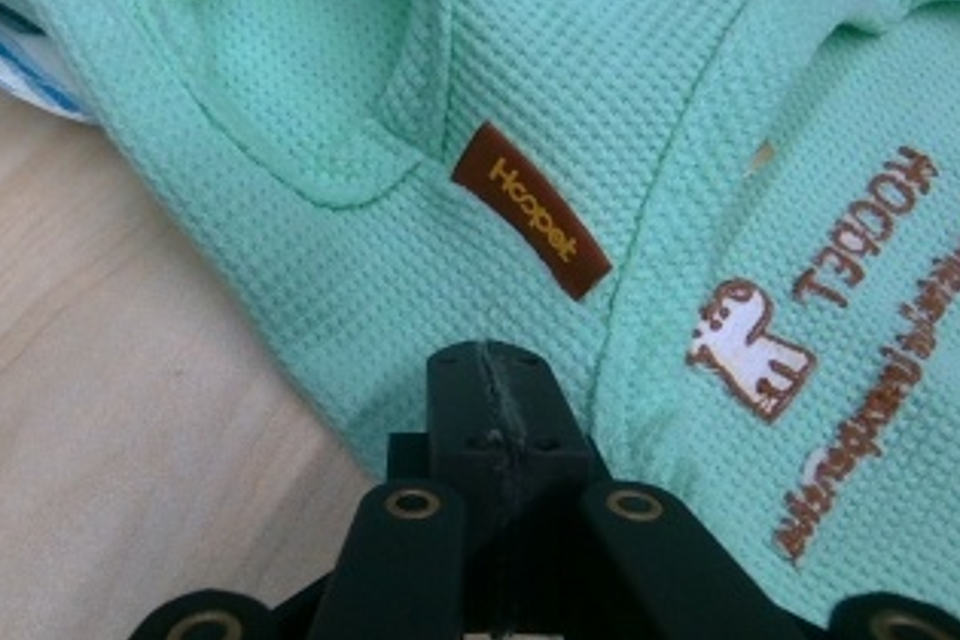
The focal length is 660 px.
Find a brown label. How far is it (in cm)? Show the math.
Position in the image: (498, 175)
Edges: (469, 148), (599, 277)
Size in pixels = sqrt((599 - 469)^2 + (277 - 148)^2) = 183 px
Physical size: about 2.7 cm
Depth = focal length * physical size / size in pixels = 660 * 2.7 / 183 = 9.7 cm
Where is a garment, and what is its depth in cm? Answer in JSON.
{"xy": [796, 147], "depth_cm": 12.8}
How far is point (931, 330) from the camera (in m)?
0.12
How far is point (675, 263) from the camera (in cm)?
9.6
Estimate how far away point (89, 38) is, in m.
0.09
